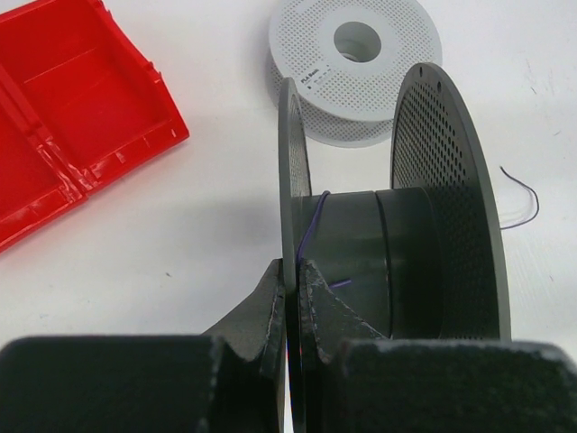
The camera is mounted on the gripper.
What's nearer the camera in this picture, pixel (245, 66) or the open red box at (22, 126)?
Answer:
the open red box at (22, 126)
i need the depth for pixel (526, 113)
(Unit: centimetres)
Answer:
50.9cm
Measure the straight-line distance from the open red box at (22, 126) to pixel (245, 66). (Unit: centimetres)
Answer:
24.9cm
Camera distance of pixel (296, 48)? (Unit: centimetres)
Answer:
41.9cm
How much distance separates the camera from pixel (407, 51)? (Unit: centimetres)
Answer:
43.4cm
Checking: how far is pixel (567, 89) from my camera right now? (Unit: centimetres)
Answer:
52.7cm
